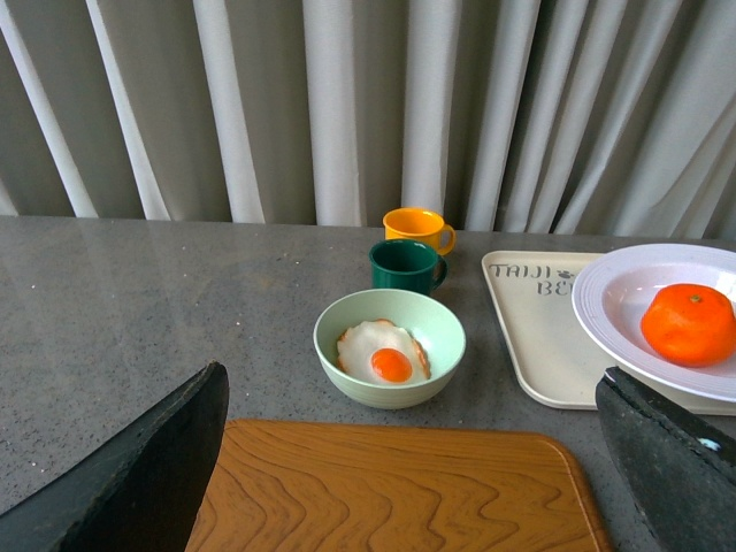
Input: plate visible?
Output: Yes.
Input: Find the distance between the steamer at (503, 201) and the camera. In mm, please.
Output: Not found.
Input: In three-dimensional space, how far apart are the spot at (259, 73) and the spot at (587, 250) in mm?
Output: 497 millimetres.
